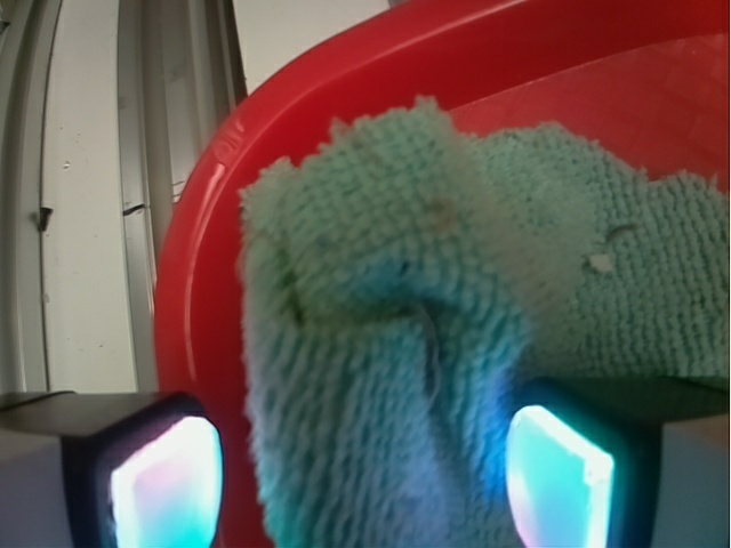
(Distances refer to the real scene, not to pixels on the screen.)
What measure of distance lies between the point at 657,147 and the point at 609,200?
0.048 feet

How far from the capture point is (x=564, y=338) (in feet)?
0.23

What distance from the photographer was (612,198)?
7.1cm

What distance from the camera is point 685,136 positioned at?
0.07m

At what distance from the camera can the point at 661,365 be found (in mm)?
65

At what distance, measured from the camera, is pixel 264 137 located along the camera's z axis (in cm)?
7.5

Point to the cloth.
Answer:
[387,343]

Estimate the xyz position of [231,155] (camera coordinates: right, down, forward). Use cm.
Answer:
(-2.4, -2.5, 7.6)

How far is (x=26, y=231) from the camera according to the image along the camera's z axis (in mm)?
153

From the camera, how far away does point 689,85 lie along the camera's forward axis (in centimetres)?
6.7

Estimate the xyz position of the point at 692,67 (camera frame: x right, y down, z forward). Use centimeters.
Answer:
(7.1, -4.4, 6.7)

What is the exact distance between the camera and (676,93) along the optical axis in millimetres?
68

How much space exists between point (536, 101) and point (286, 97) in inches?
2.02

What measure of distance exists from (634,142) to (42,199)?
208 mm

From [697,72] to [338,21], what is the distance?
0.09 meters
